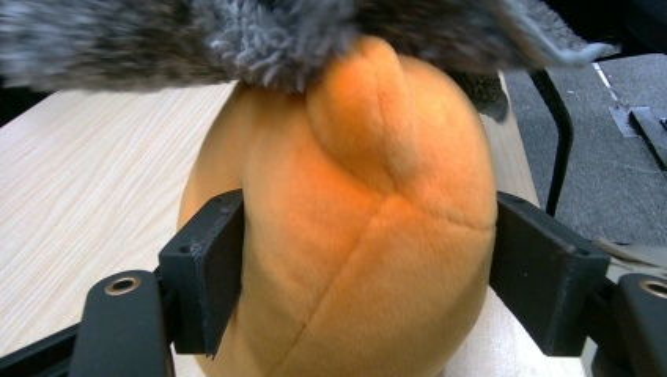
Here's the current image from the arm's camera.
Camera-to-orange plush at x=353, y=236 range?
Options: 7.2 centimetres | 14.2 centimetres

7.2 centimetres

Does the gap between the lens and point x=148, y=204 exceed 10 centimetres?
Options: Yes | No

Yes

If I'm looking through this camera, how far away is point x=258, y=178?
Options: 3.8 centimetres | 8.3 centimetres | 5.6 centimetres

8.3 centimetres

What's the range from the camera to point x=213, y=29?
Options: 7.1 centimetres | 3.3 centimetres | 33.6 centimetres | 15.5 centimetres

7.1 centimetres

